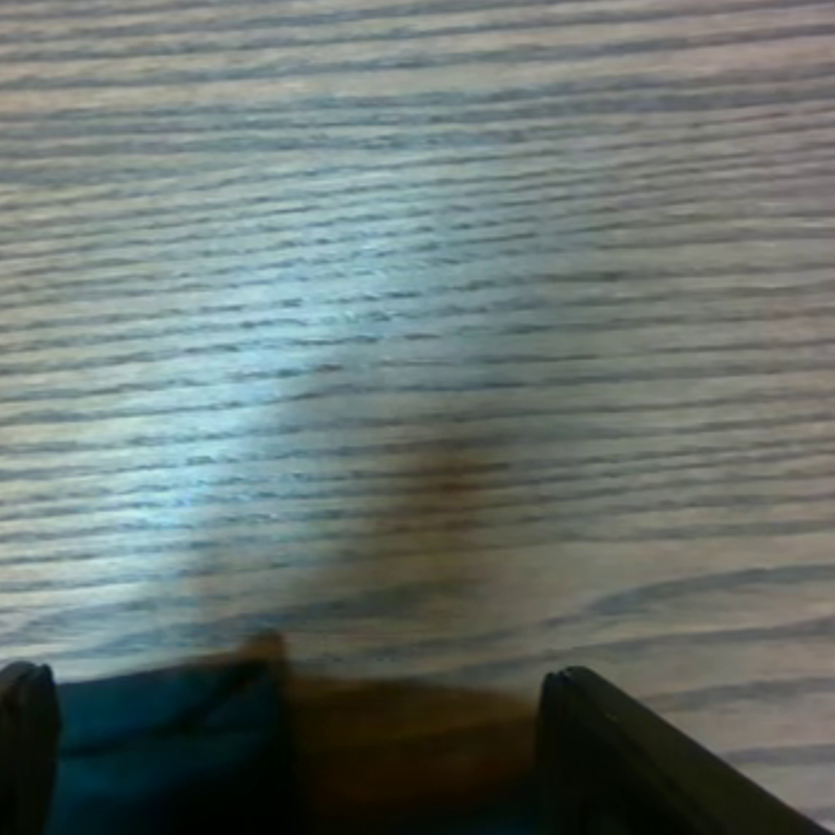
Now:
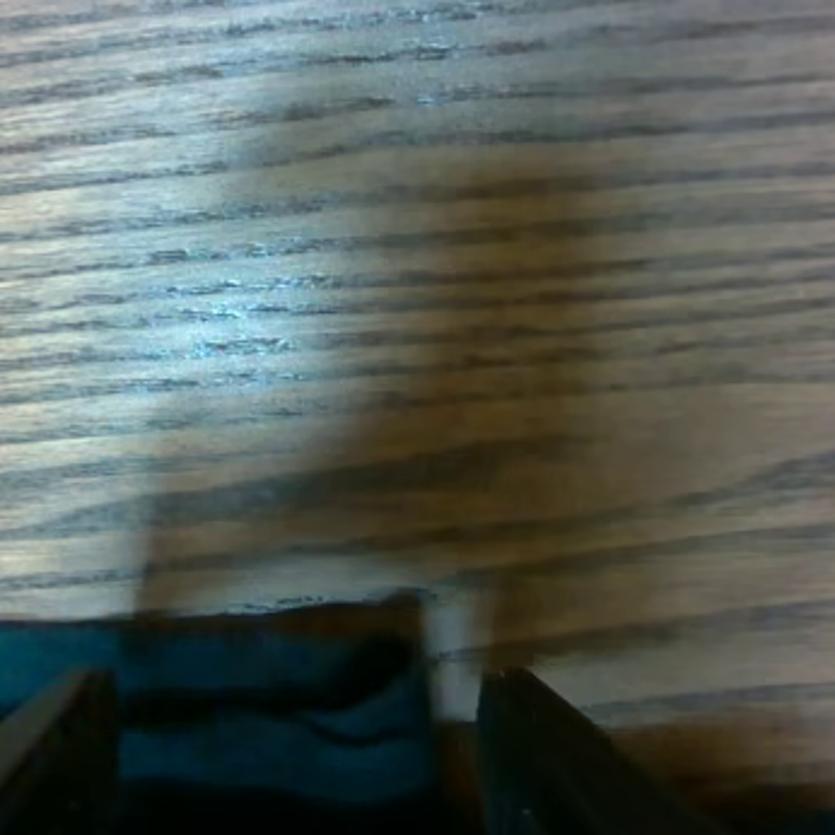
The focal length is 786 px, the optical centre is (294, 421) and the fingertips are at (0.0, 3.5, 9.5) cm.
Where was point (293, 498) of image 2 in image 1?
[279, 625]
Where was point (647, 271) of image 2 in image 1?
[509, 470]
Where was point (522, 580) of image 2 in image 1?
[438, 684]
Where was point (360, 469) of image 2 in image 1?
[326, 603]
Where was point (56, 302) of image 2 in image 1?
[123, 490]
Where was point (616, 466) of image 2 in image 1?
[497, 601]
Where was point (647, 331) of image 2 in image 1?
[511, 509]
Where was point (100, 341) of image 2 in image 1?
[151, 515]
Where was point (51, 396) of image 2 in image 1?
[115, 554]
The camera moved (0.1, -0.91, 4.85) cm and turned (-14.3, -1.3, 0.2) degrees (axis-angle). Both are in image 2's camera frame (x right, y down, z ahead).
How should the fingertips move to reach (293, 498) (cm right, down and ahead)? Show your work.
Same point in image 1: (279, 625)
Lens distortion: small
Corrected for the turn = (279, 625) rotated by (14.3, 1.3, -0.2) degrees = (297, 424)
Parallax in y = 424 - 498 = -74 px
Pixels from centre = 424 - 421 = 3 px
Depth = (focal length × move down - pixels from centre × move ahead) / parallax = (786 × (-0.91) - 3 × 4.85) / (-74) = (-715.26 - 14.55) / (-74) = -729.81 / (-74) = 9.9 cm
Right of the camera = (x - centre x) × depth / focal length = (293 - 294) × 9.9 / 786 = 0.0 cm
Down from the camera = (y - centre y) × depth / focal length = (498 - 421) × 9.9 / 786 = 1.0 cm
From the fingertips = (right, down, depth) - fingertips = (0.0, 1.0, 9.9) - (0.0, 3.5, 9.5) = (0.0, -2.5, 0.4) cm
If I closed now, would that point be between the fingertips? no
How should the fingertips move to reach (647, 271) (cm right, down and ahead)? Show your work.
Same point in image 1: (509, 470)
Lens distortion: small
Corrected for the turn = (509, 470) rotated by (14.3, 1.3, -0.2) degrees = (532, 271)
Parallax in x = 532 - 647 = -115 px
Pixels from centre = 532 - 294 = 238 px
Depth = (focal length × move right - pixels from centre × move ahead) / parallax = (786 × 0.1 - 238 × 4.85) / (-115) = (78.6 - 1154.3) / (-115) = -1075.7 / (-115) = 9.4 cm
Right of the camera = (x - centre x) × depth / focal length = (647 - 294) × 9.4 / 786 = 4.2 cm
Down from the camera = (y - centre y) × depth / focal length = (271 - 421) × 9.4 / 786 = -1.8 cm
From the fingertips = (right, down, depth) - fingertips = (4.2, -1.8, 9.4) - (0.0, 3.5, 9.5) = (4.2, -5.3, -0.1) cm
If I closed now, would that point be between the fingertips? no
